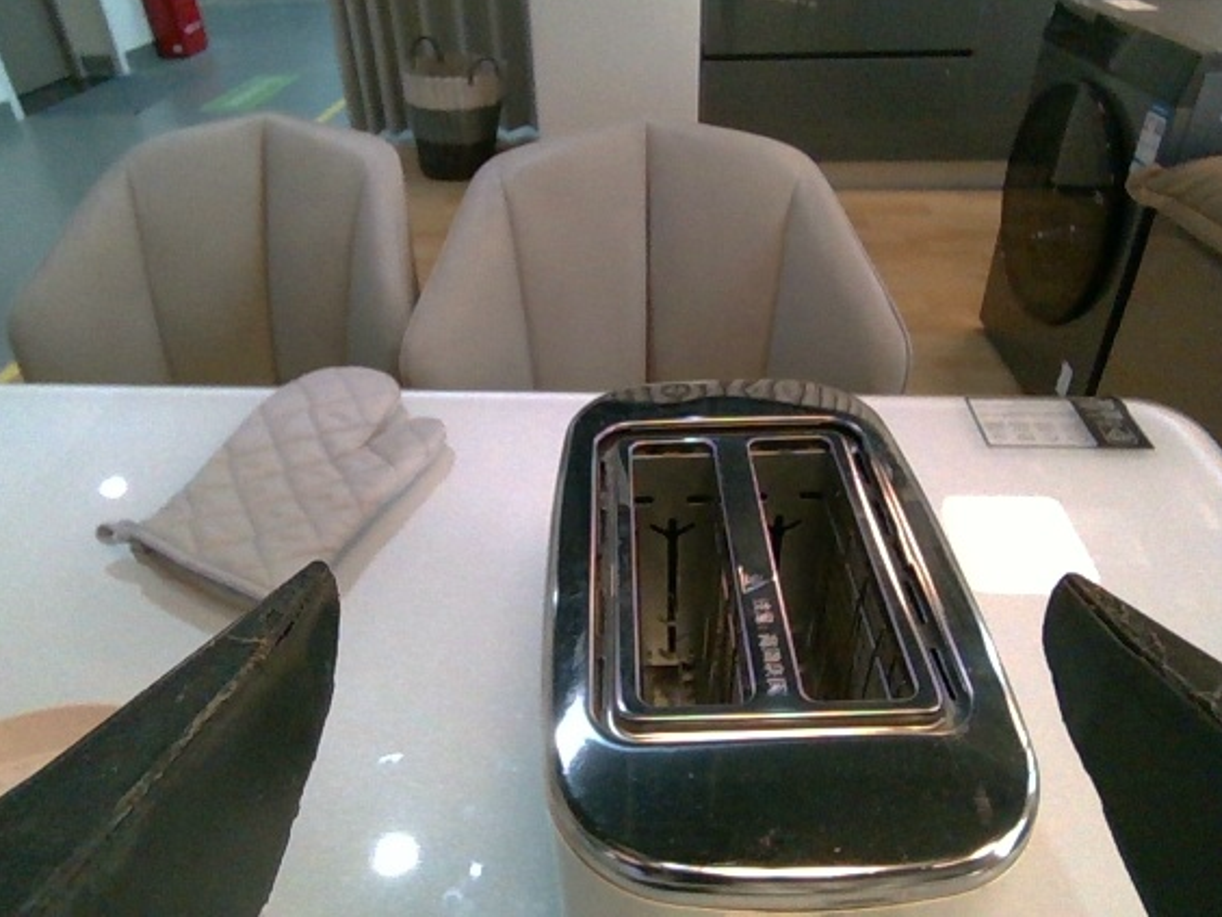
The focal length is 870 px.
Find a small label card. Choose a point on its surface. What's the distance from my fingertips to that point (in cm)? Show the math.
Where the fingertips would meet: at (687, 600), depth ≈ 10.0 cm
Small label card: at (1012, 419), depth ≈ 74.2 cm
Forward = object depth - fingertip depth = 74.2 - 10.0 = 64.2 cm
Right of the fingertips ≈ 33.2 cm
Down from the fingertips ≈ -1.1 cm
Straight-line distance = √(forward² + right² + down²) = √(64.2² + 33.2² + (-1.1)²) = 72.3 cm
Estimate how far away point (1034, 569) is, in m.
0.600
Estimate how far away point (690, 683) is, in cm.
44.8
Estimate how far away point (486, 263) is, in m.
0.883
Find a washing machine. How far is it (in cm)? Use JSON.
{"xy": [1179, 83], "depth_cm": 152.9}
